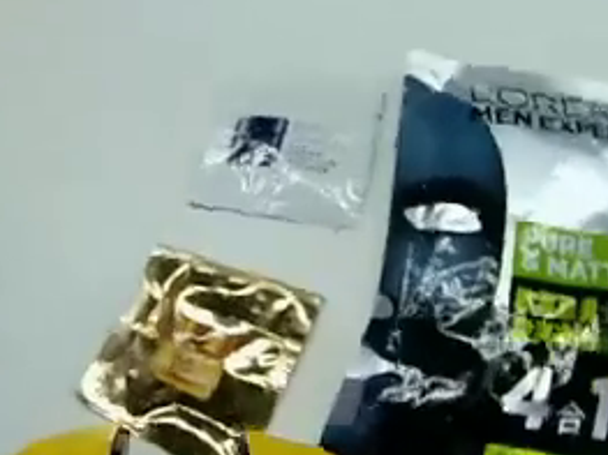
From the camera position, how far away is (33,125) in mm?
231

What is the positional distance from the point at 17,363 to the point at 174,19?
194 mm

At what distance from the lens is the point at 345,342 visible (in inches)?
5.67

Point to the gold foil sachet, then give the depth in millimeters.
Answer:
[202, 356], 150 millimeters

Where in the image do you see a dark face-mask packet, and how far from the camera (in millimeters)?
(523, 349), 124 millimeters

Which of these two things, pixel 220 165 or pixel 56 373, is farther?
pixel 220 165

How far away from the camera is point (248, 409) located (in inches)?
5.48

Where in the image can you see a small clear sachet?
(285, 158)

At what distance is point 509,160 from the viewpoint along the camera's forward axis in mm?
153

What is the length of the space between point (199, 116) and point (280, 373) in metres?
0.12

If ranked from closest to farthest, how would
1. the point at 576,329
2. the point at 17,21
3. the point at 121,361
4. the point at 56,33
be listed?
the point at 576,329, the point at 121,361, the point at 56,33, the point at 17,21

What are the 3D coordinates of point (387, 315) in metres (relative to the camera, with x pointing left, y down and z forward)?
(-0.025, 0.025, 0.140)

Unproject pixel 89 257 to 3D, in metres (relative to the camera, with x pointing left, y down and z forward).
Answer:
(0.084, 0.013, 0.180)

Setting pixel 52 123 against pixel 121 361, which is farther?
pixel 52 123

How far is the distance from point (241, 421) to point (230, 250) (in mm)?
59

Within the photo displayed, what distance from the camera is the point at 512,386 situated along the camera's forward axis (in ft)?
0.40

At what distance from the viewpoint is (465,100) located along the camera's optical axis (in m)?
0.17

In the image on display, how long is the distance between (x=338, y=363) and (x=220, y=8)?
19.1 cm

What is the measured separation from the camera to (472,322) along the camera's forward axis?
13.2 cm

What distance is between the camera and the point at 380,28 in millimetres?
203
